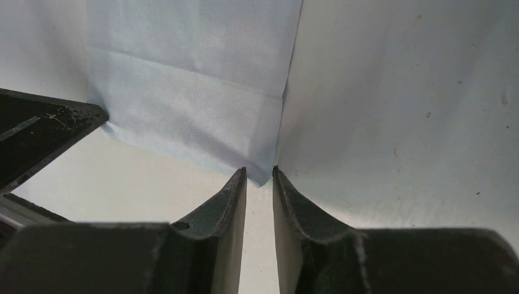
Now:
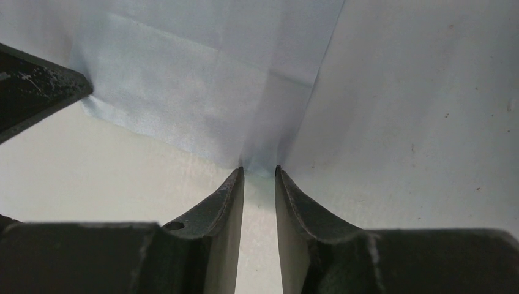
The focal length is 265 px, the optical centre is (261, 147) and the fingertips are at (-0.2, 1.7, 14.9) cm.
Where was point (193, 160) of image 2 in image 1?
[192, 171]
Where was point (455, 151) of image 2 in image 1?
[444, 153]
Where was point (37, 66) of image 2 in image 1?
[60, 106]
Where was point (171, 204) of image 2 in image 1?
[181, 211]
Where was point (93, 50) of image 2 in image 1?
[104, 84]
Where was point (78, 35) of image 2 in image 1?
[91, 74]
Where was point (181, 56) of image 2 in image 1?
[168, 81]
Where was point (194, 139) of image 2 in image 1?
[190, 154]
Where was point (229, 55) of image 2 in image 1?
[206, 76]
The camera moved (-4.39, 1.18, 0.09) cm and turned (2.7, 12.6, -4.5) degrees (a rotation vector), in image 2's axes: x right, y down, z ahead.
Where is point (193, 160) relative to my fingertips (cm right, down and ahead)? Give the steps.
Match in image 1: (192, 171)
Lens distortion: small
With the camera's turn undone = (192, 171) rotated by (-2.7, -12.6, 4.5) degrees = (122, 178)
Disparity in x = 122 - 193 = -71 px
Pixels from centre = 122 - 261 = -139 px
Depth = (focal length * move right - pixels from centre * move ahead) / disparity = (265 * (-4.39) - (-139) * 0.09) / (-71) = (-1163.35 - (-12.51)) / (-71) = -1150.84 / (-71) = 16.2 cm
Right of the camera = (x - centre x) * depth / focal length = (193 - 261) * 16.2 / 265 = -4.2 cm
Down from the camera = (y - centre y) * depth / focal length = (160 - 147) * 16.2 / 265 = 0.8 cm
Offset = (right, down, depth) - fingertips = (-4.2, 0.8, 16.2) - (-0.2, 1.7, 14.9) = (-4.0, -0.9, 1.3) cm
Between the fingers? maybe
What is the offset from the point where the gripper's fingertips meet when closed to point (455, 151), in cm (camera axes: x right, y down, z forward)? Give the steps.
Match in image 1: (444, 153)
Lens distortion: small
With the camera's turn undone = (444, 153) rotated by (-2.7, -12.6, 4.5) degrees = (367, 175)
Disparity in x = 367 - 455 = -88 px
Pixels from centre = 367 - 261 = 106 px
Depth = (focal length * move right - pixels from centre * move ahead) / disparity = (265 * (-4.39) - 106 * 0.09) / (-88) = (-1163.35 - 9.54) / (-88) = -1172.89 / (-88) = 13.3 cm
Right of the camera = (x - centre x) * depth / focal length = (455 - 261) * 13.3 / 265 = 9.7 cm
Down from the camera = (y - centre y) * depth / focal length = (151 - 147) * 13.3 / 265 = 0.2 cm
Offset = (right, down, depth) - fingertips = (9.7, 0.2, 13.3) - (-0.2, 1.7, 14.9) = (9.9, -1.5, -1.6) cm
Between the fingers? no
